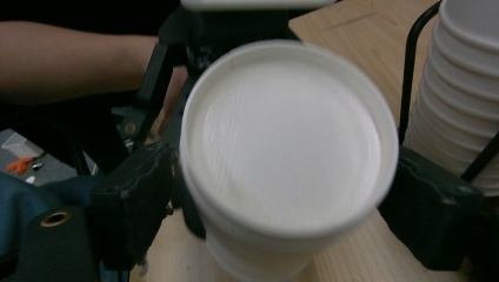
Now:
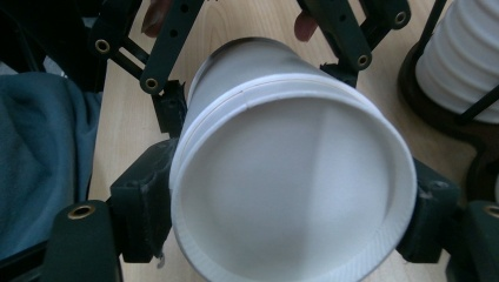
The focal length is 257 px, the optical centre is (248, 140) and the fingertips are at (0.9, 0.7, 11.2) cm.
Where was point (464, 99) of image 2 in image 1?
[461, 160]
